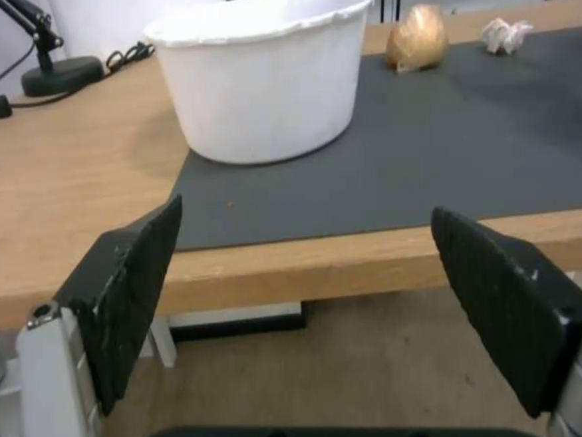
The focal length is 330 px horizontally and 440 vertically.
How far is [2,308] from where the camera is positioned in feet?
0.69

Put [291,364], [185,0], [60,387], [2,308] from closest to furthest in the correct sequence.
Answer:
[60,387]
[2,308]
[185,0]
[291,364]

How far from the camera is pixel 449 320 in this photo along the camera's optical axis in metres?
1.20

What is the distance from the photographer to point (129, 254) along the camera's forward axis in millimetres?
89

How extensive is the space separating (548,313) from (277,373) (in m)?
1.11

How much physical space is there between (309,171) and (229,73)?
0.290 feet

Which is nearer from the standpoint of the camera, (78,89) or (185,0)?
(78,89)

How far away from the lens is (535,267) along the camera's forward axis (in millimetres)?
87

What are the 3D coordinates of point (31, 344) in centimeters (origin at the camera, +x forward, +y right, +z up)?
(6.7, -5.6, -2.0)

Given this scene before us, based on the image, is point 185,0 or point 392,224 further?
point 185,0

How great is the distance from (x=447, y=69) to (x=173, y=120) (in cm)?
37.0

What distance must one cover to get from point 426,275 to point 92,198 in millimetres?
278

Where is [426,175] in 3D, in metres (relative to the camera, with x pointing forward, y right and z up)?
(0.256, 0.106, 0.025)

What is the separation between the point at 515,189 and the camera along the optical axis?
23.1 cm

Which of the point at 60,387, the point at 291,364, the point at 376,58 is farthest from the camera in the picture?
the point at 291,364

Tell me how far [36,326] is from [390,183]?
229 millimetres

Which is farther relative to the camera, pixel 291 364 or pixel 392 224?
pixel 291 364

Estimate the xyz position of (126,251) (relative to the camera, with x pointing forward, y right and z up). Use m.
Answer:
(0.089, -0.047, -0.007)

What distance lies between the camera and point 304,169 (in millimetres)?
279

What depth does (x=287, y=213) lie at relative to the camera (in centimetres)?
23.6

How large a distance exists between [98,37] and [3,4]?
0.772 feet

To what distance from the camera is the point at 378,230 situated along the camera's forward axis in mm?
216

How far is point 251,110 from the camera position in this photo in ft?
0.85
